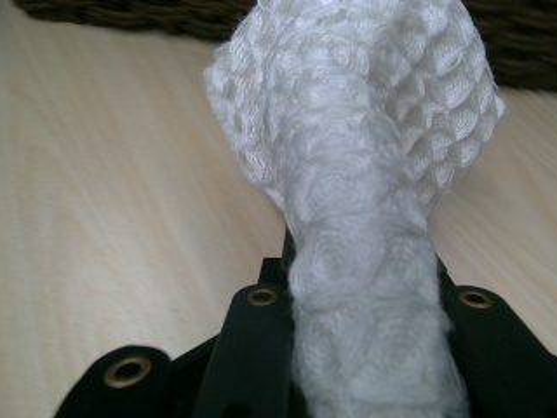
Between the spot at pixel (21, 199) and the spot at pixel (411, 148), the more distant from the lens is the spot at pixel (21, 199).
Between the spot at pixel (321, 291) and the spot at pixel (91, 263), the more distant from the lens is the spot at pixel (91, 263).
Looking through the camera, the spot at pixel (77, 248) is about 158 millimetres away.
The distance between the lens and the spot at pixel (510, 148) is 171 millimetres.
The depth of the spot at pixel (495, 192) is 161 millimetres.
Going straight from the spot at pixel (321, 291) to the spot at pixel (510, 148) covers 154 millimetres.
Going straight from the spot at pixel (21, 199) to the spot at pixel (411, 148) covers 162 millimetres.
